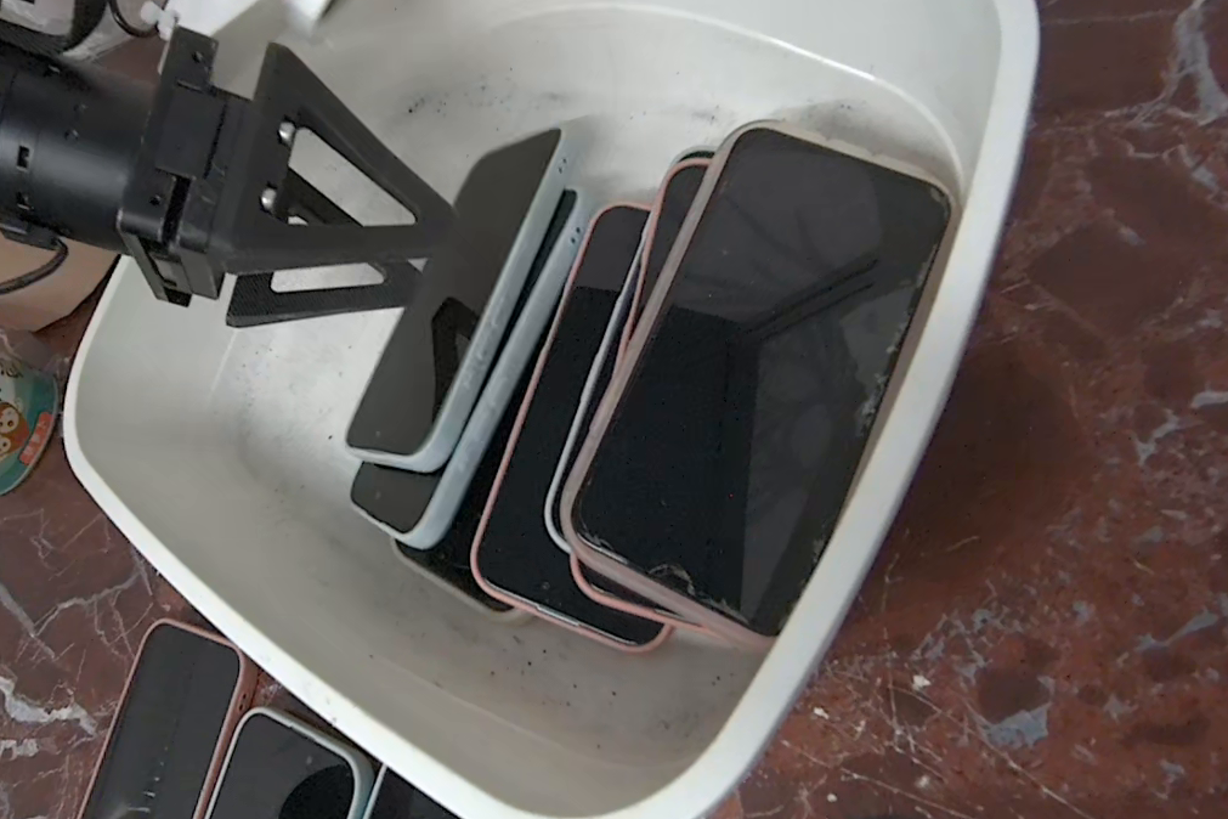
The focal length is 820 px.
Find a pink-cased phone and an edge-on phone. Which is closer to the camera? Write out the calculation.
Pink-cased phone: pixel (160, 623), depth ≈ 39.9 cm
Edge-on phone: pixel (452, 325), depth ≈ 31.9 cm
Depths: 31.9 < 39.9
Closer to the camera: edge-on phone
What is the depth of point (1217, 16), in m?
0.266
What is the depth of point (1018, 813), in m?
0.219
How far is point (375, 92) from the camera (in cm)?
45.6
